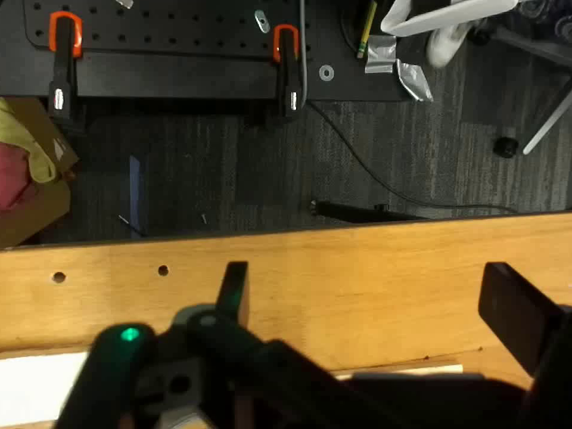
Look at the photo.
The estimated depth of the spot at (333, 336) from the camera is 43.3 cm.
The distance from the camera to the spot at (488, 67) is 162.3 cm.
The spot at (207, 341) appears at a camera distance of 10.7 cm.
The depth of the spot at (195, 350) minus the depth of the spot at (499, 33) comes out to -146.3 cm.
